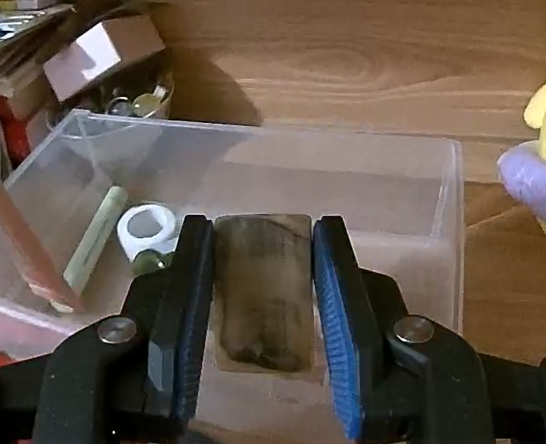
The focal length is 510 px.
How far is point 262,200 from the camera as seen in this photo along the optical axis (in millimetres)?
344

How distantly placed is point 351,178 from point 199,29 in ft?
0.611

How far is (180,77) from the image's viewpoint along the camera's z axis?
426 millimetres

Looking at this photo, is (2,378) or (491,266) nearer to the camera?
(2,378)

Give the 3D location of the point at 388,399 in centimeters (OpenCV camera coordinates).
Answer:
(1.8, 2.8, 7.6)

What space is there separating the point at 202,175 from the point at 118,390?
10.74 inches

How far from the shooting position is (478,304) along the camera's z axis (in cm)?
28.4

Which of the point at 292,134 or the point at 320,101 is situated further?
the point at 320,101

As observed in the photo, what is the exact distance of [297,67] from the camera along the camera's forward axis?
0.391m

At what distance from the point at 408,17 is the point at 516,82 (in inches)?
3.89

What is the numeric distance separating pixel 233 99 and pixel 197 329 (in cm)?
35.7

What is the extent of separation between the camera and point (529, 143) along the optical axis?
0.300m

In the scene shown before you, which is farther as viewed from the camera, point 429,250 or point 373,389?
point 429,250

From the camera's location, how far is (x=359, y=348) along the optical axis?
0.265 ft

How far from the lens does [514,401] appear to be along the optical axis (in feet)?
0.234

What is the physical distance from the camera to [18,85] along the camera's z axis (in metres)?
0.355

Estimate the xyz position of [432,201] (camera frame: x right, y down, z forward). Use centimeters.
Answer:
(9.9, -1.0, 30.8)

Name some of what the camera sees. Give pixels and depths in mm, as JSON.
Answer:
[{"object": "box", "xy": [185, 138], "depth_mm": 320}, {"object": "dark flat packet", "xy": [265, 287], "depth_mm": 120}, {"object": "pale green stick", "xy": [98, 233], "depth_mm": 337}]
